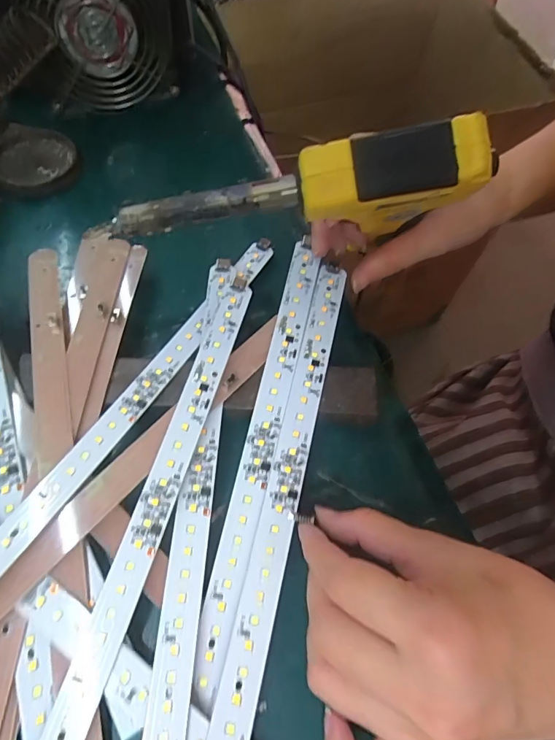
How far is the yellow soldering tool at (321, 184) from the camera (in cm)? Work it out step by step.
Edges: (94, 230), (494, 155)
True size parallel to the image plane: about 18.8 cm
Size in the image = sqrt((494 - 94)^2 + (230 - 155)^2) = 407 px
Focal length: about 430 px
Distance = focal length * true size / size in the image = 430 * 18.8 / 407 = 19.9 cm
